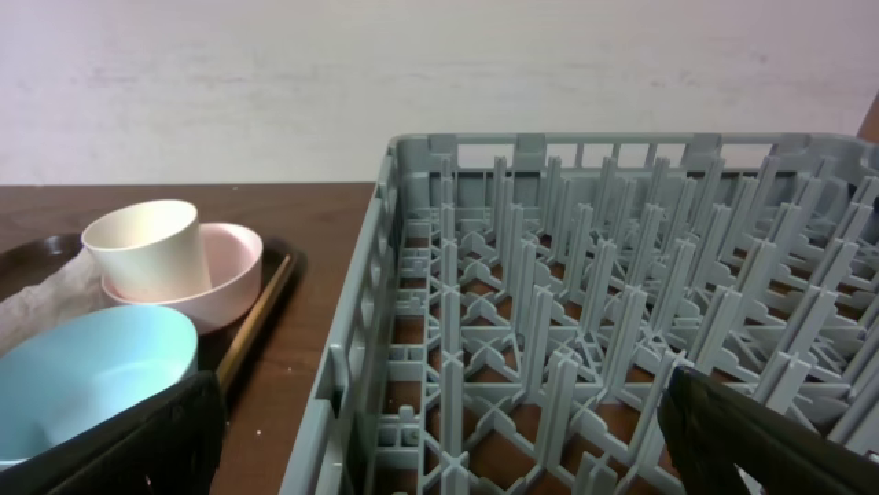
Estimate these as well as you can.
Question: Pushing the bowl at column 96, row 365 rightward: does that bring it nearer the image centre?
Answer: yes

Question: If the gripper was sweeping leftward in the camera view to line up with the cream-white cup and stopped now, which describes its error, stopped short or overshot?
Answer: stopped short

